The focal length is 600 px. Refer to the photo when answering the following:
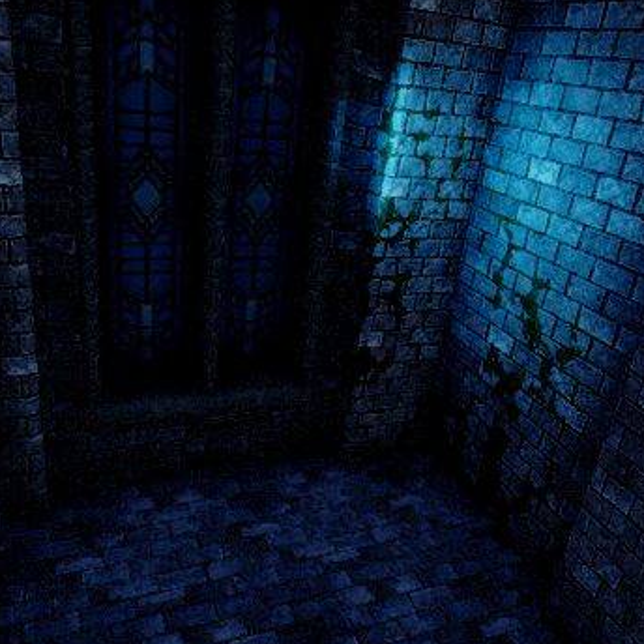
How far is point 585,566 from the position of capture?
4380mm

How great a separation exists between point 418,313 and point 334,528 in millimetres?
2196

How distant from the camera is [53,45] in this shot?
13.5ft

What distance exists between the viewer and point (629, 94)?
4168 millimetres

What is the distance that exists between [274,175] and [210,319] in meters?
1.44

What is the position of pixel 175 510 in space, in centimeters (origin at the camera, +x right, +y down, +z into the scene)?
(-133, 171, 545)

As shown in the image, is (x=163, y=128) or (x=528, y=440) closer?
(x=163, y=128)

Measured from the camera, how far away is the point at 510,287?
5.40 m

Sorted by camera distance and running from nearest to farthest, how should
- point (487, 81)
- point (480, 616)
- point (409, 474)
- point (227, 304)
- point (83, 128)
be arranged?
point (83, 128), point (480, 616), point (487, 81), point (227, 304), point (409, 474)

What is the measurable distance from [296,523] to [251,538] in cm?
45

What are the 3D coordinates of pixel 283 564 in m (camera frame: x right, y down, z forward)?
(-0.32, 2.03, 5.02)

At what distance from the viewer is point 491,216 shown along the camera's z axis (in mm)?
5581

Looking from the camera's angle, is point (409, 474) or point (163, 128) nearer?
point (163, 128)

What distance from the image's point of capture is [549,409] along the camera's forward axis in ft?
16.5

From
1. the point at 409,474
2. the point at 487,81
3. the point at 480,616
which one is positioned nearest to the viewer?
the point at 480,616

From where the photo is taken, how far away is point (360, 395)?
6.10 meters

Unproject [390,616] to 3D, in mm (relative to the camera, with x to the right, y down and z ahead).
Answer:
(534, 2295, 4660)

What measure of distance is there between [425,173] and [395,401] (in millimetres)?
2386

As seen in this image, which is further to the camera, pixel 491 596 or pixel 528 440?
pixel 528 440

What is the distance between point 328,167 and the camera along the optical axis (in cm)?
516

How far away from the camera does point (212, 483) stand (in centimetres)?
584

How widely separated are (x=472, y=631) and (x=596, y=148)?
379 centimetres

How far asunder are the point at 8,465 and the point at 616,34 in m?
5.73
